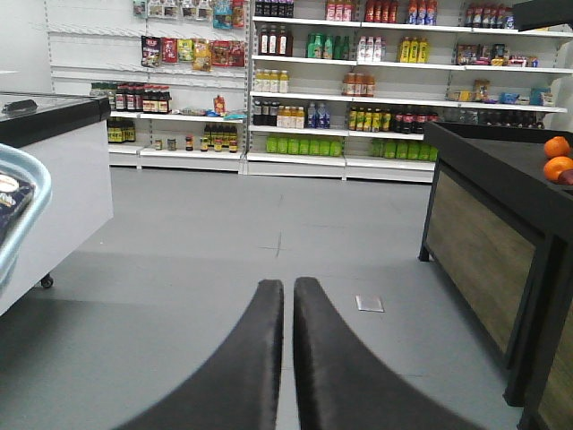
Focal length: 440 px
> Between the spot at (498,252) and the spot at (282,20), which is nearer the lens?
The spot at (498,252).
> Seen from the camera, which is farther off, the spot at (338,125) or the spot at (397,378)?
The spot at (338,125).
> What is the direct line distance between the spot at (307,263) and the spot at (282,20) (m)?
2.28 m.
